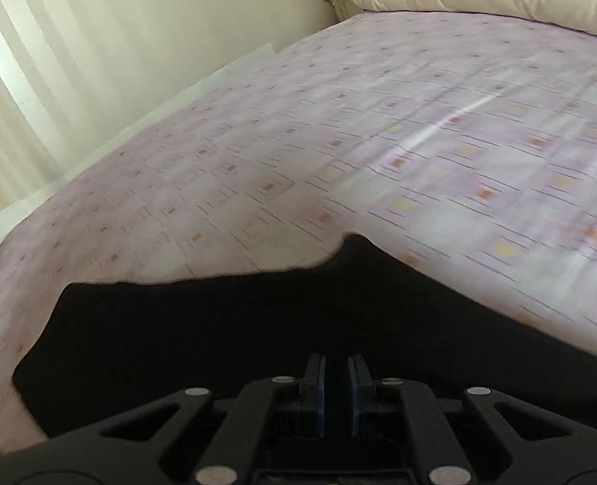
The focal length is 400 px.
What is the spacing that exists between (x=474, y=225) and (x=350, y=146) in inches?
6.08

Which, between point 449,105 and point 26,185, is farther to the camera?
point 26,185

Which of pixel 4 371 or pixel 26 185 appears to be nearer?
pixel 4 371

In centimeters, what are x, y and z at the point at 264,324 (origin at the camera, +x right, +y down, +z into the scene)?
(-2.1, 4.9, 23.3)

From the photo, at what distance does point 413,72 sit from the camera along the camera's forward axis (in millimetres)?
425

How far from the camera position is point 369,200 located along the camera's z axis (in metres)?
0.281

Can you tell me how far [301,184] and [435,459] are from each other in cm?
28.8

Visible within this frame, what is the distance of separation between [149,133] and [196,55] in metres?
0.843

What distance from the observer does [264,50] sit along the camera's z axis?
1.445 meters

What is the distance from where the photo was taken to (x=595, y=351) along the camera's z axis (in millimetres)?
143

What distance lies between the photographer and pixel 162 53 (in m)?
1.272

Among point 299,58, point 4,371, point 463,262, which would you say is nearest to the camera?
point 463,262

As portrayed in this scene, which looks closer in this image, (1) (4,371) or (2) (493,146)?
(2) (493,146)

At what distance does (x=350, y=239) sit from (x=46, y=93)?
1.391m

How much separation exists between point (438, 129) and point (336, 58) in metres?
0.326

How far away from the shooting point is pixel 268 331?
0.228 meters

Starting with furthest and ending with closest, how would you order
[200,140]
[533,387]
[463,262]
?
[200,140]
[463,262]
[533,387]

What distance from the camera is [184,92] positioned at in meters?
1.368

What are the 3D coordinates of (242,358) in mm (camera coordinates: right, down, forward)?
(-33, 66, 222)

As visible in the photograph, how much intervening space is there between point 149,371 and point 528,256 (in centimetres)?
24.5

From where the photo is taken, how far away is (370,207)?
276 mm

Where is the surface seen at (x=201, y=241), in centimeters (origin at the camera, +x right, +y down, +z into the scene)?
(-8.1, -0.1, 32.8)

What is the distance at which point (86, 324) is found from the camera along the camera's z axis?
0.313 m
